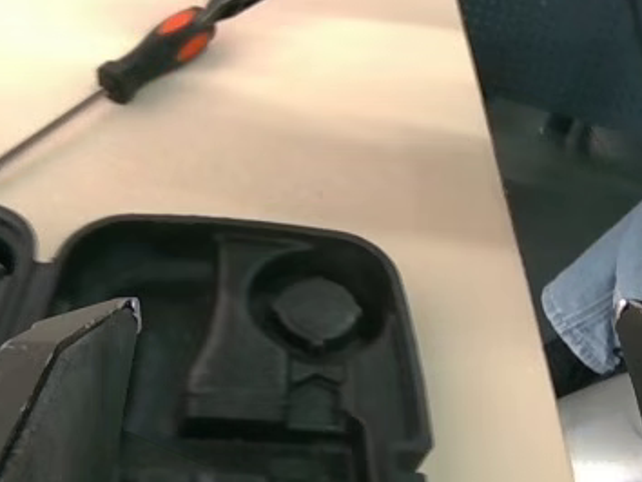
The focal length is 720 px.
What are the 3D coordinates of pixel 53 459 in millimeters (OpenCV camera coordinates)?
(-27, 22, 71)

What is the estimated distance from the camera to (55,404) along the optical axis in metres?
0.072

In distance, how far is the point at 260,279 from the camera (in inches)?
11.29

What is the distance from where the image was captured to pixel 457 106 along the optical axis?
42.2 cm

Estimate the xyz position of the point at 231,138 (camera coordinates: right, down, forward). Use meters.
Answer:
(-0.047, -0.053, 0.381)

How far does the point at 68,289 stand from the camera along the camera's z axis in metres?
0.272

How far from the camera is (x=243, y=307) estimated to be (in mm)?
271

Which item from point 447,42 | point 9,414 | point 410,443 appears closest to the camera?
point 9,414

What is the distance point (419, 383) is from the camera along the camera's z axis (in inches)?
9.81

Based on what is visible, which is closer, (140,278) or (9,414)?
(9,414)

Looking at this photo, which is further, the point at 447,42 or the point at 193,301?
the point at 447,42

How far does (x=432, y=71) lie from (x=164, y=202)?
0.195 metres

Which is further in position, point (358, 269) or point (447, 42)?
point (447, 42)

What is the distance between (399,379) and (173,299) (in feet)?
0.321

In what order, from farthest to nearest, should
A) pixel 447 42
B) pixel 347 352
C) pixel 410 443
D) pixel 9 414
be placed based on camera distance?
1. pixel 447 42
2. pixel 347 352
3. pixel 410 443
4. pixel 9 414

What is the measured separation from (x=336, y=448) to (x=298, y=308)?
5.9 cm

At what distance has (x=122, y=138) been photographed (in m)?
0.372

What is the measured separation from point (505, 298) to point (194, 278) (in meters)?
0.136

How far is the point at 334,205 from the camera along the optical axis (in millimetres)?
351

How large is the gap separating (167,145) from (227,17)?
9.9 cm

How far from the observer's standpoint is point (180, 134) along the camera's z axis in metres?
0.378

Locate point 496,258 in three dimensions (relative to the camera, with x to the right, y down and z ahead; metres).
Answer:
(0.082, 0.008, 0.336)

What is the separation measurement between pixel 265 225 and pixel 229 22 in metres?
0.206
